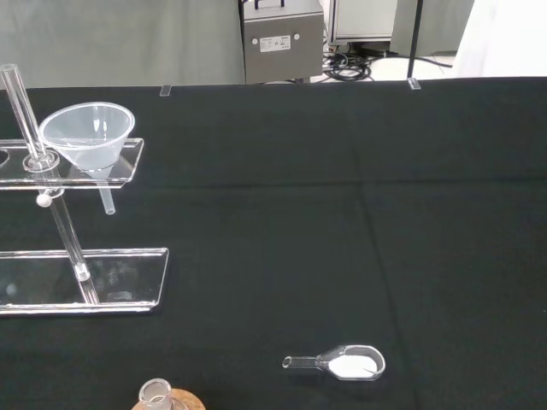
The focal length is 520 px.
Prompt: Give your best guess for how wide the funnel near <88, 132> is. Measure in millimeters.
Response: 82 millimeters

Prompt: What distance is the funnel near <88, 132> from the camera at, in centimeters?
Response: 54.3 centimeters

